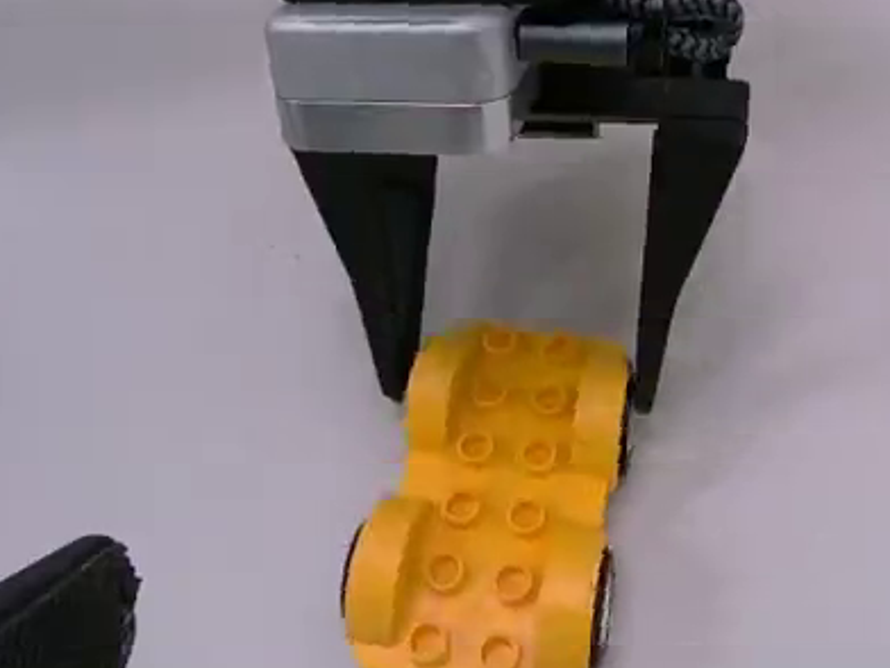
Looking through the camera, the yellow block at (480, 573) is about 20.3cm away.
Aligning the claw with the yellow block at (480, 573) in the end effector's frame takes 1.8cm to the left and 8.1cm down.
